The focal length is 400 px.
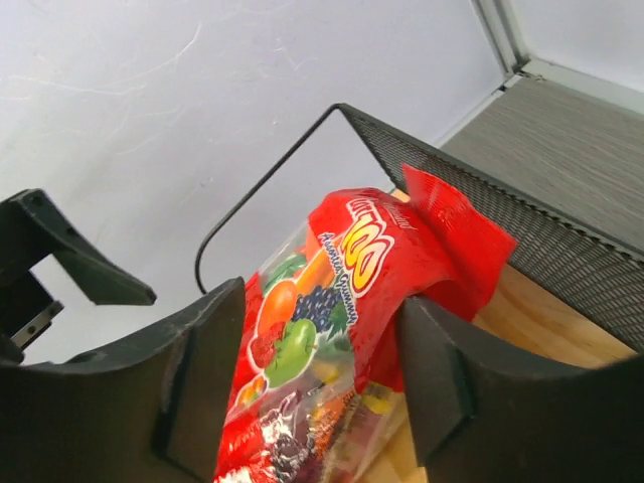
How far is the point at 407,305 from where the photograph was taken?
121mm

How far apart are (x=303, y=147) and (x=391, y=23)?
0.616ft

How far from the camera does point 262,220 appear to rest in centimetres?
58.8

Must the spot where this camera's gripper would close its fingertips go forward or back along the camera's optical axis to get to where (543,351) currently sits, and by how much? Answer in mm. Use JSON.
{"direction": "forward", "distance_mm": 27}

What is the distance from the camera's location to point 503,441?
0.06 metres

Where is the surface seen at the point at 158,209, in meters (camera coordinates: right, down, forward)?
(-0.226, -0.043, 0.537)

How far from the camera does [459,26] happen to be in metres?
0.51

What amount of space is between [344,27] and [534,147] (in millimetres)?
259

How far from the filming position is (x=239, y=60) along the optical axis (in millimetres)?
457

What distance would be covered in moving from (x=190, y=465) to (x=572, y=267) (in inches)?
5.45

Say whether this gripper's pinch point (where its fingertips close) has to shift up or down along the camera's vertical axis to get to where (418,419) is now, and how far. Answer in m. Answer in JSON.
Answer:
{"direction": "down", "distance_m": 0.029}

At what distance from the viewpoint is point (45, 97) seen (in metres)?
0.42

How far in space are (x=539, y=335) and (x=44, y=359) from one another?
73.9cm

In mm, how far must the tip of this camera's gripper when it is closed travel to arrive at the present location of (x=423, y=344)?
58

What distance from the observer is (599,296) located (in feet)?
0.47

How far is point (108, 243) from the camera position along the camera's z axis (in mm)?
545

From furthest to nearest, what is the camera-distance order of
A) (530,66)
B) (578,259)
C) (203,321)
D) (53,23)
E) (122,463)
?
(530,66) > (53,23) > (578,259) > (203,321) > (122,463)

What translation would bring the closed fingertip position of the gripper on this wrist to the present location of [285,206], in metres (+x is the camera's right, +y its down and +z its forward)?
(-0.054, -0.069, 0.435)

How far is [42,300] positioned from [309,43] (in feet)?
1.26

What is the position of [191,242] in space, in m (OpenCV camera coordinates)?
(-0.194, 0.001, 0.579)

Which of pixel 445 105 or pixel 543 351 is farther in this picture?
pixel 445 105

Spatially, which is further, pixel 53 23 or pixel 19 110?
pixel 19 110

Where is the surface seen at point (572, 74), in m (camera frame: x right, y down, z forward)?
(0.296, -0.198, 0.464)

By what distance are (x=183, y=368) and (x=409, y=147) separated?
0.15 m

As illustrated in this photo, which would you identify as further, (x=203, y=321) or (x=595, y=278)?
(x=595, y=278)

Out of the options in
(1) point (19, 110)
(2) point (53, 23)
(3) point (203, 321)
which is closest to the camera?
(3) point (203, 321)

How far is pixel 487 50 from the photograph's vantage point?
53.6cm
